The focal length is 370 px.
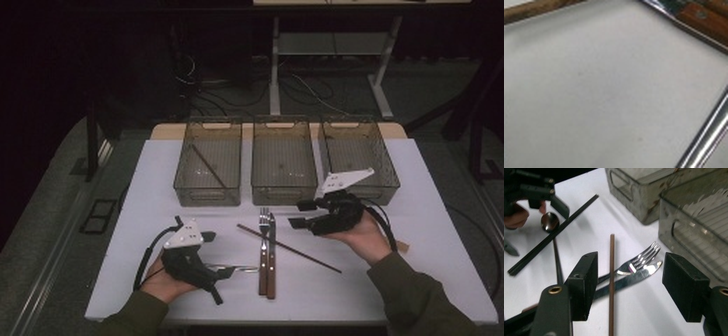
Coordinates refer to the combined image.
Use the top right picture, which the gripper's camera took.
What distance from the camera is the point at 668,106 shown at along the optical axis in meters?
0.153

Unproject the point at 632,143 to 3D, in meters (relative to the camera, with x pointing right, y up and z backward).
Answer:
(0.007, -0.023, -0.142)

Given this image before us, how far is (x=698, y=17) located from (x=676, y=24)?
13mm

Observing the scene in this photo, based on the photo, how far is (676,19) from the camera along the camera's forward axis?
0.178 meters

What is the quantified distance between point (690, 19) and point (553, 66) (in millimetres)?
68

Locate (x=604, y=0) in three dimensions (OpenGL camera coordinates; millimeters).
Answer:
(-6, 43, -188)

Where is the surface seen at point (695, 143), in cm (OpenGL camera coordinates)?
(3.1, -2.3, -14.3)

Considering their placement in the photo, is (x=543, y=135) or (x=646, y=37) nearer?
(x=543, y=135)

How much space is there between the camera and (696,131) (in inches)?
5.80

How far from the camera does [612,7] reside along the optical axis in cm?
18.5

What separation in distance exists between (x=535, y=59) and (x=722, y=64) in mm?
85

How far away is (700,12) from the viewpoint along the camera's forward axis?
0.176 meters

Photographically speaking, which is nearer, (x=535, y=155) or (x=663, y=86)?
(x=535, y=155)

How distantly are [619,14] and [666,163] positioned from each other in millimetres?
81

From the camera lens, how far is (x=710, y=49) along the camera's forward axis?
0.174 m

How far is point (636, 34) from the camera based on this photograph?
17.6cm

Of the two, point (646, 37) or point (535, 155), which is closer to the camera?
point (535, 155)

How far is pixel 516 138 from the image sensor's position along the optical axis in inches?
5.52

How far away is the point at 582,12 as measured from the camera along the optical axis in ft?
0.596

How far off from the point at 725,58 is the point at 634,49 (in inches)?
1.72
